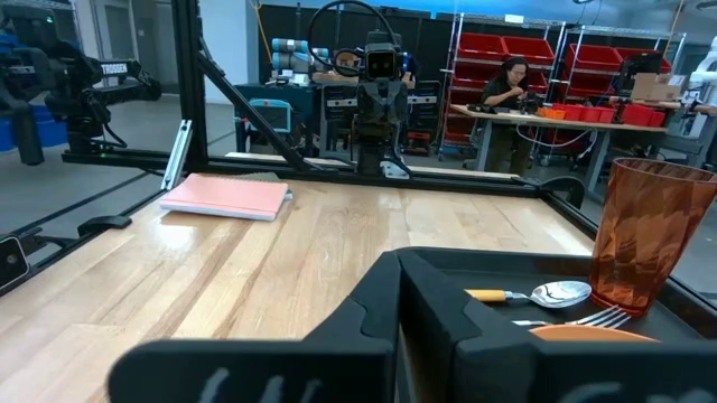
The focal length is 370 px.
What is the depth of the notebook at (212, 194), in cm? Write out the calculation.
Actual span ≈ 18.1 cm
Edges: (171, 190), (282, 202)
Span in pixels = √((282 - 171)² + (202 - 190)²) = 112 px
Distance from the camera = focal length · actual span / span in pixels = 370 · 18.1 / 112 = 59.8 cm
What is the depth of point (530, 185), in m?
0.775
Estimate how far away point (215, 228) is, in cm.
51.1
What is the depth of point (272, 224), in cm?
54.1
